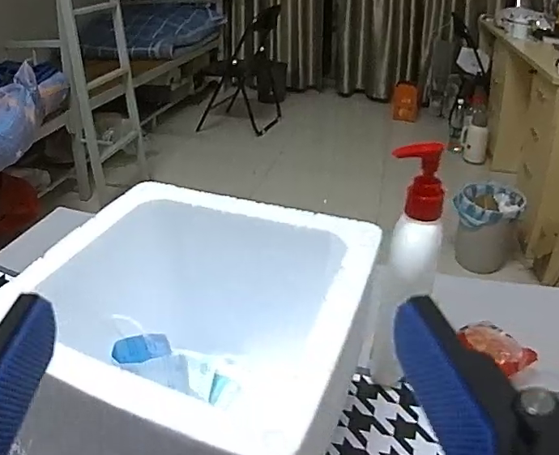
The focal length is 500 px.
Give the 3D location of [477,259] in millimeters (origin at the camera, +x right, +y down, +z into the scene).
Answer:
(746, 136, 1769)

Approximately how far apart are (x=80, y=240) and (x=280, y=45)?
3723 mm

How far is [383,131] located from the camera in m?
3.08

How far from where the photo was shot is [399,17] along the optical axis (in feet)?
11.13

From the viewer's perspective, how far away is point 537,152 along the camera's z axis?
174.6cm

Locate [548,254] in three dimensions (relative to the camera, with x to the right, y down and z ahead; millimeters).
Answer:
(1056, 132, 1745)

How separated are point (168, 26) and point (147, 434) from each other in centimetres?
339.0

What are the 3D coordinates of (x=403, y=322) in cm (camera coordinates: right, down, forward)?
(3.1, 2.4, 12.3)

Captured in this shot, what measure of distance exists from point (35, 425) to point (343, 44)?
3728 millimetres

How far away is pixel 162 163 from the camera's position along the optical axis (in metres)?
2.60

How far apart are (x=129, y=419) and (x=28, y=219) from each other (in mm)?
1833

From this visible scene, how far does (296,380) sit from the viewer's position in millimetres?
197

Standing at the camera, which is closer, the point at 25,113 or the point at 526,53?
the point at 25,113

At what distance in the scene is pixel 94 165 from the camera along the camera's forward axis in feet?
6.14

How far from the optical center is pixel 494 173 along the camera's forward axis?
2.55 meters

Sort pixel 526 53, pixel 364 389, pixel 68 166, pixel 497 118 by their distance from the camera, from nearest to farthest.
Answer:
pixel 364 389
pixel 526 53
pixel 68 166
pixel 497 118

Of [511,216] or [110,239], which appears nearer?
[110,239]

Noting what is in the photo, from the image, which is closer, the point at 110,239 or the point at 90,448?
the point at 90,448

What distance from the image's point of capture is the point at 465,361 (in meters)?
0.10

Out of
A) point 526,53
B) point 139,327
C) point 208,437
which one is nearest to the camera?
point 208,437

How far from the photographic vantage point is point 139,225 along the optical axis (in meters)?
0.32

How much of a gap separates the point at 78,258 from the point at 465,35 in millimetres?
3066

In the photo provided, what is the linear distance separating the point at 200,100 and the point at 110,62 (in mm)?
990
